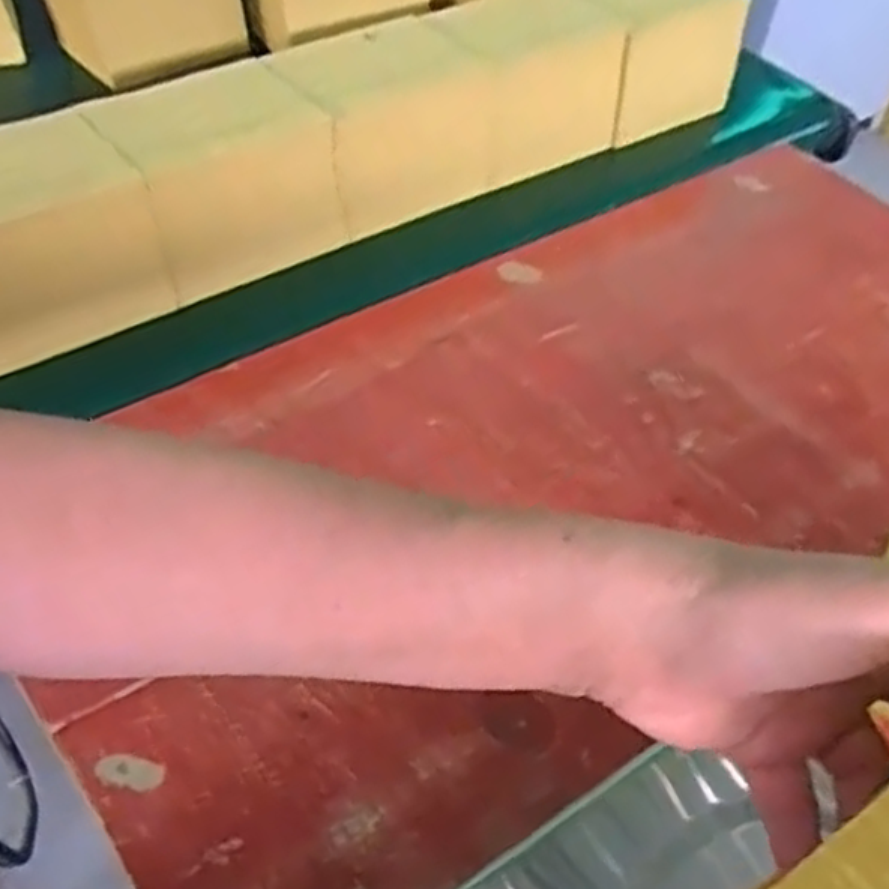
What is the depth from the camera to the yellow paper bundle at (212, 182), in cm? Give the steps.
Edges: (76, 110), (348, 238)
True size across the line of sight ≈ 24.5 cm
Apparent size = √((348 - 76)² + (238 - 110)²) = 301 px
Focal length ≈ 990 px
Depth = focal length × true size / apparent size = 990 × 24.5 / 301 = 80.6 cm
